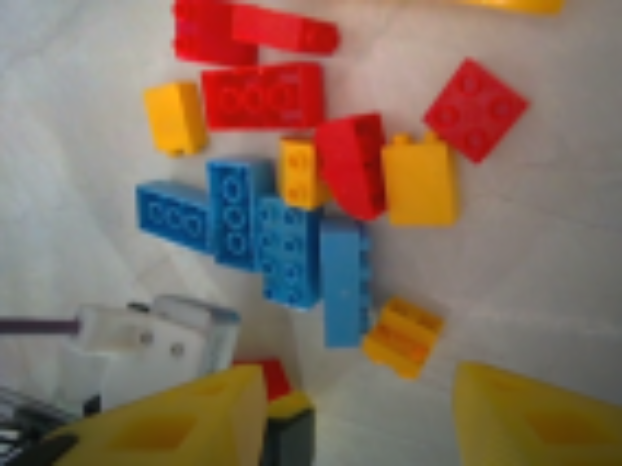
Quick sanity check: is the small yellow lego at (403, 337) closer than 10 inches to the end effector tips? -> Yep
